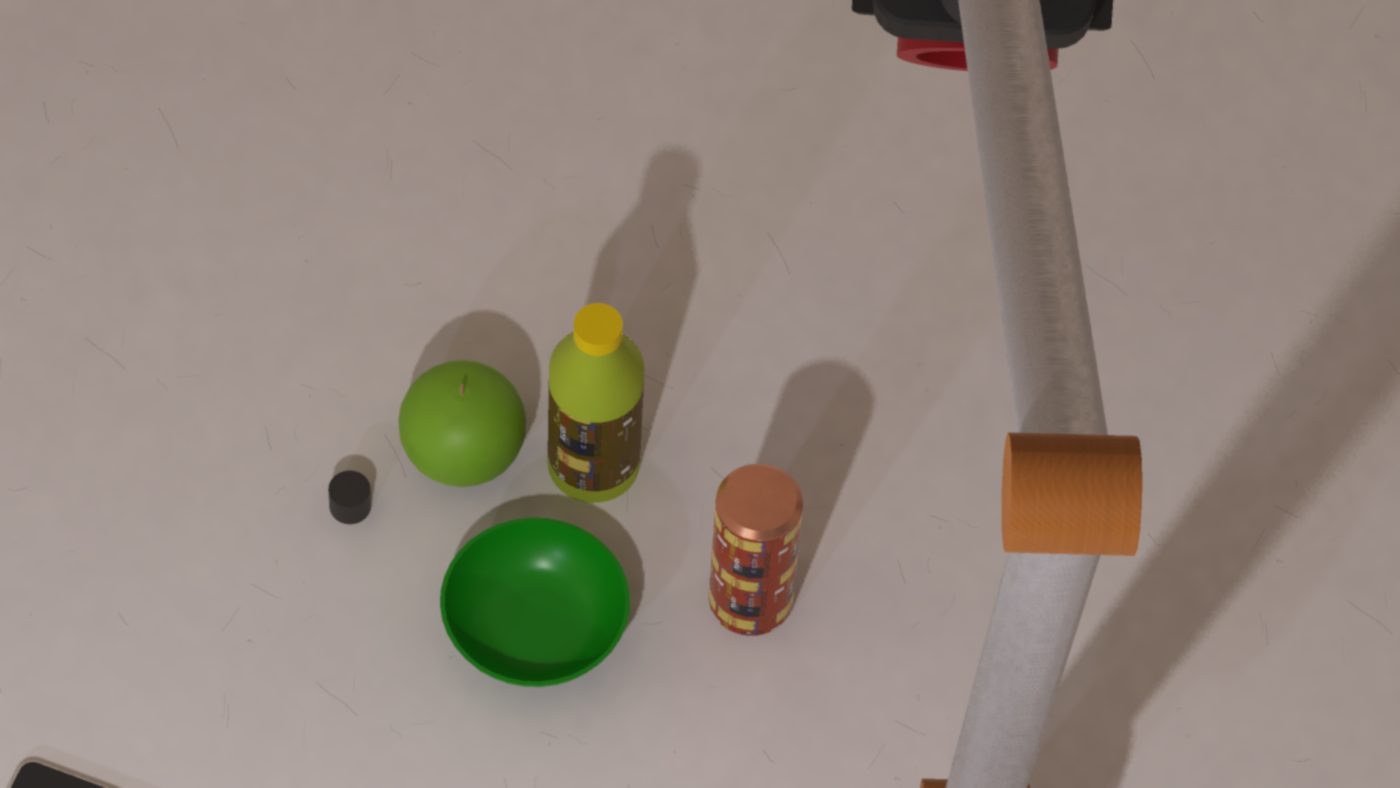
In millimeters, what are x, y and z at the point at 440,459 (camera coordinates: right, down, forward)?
(-162, 41, 3233)

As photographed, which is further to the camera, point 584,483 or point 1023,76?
point 584,483

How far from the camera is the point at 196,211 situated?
3380 millimetres

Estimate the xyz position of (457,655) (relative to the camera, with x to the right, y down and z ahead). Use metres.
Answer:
(-0.151, 0.163, 3.223)

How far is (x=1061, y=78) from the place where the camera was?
3.455m

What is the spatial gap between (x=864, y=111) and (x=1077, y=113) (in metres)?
0.142

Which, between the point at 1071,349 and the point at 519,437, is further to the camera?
the point at 519,437

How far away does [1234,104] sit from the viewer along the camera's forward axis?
3.450 meters

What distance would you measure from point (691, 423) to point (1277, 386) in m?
0.381

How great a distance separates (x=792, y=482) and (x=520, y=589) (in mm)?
209

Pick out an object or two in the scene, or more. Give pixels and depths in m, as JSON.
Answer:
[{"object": "bowl", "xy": [535, 602], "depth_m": 3.239}, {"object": "bottle", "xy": [595, 407], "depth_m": 3.177}]

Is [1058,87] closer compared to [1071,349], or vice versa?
[1071,349]

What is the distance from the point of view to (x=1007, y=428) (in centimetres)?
331.8

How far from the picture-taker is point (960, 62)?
3.230 m

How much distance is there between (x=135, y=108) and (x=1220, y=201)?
0.720 meters

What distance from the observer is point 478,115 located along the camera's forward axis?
134.84 inches

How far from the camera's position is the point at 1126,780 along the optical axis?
319.5cm

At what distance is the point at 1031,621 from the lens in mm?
2622
